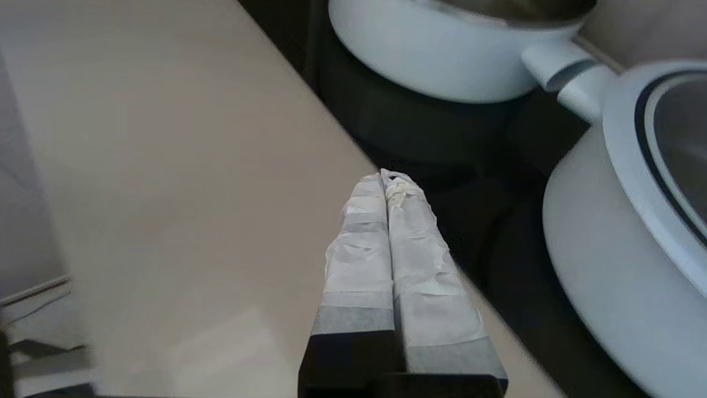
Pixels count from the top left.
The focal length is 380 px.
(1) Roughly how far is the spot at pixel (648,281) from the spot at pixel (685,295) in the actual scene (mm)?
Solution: 21
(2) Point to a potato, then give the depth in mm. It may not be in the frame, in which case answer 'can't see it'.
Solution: can't see it
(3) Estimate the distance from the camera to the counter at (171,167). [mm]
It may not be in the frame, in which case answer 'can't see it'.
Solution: 340
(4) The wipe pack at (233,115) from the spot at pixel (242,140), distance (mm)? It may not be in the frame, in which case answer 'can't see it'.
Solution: can't see it
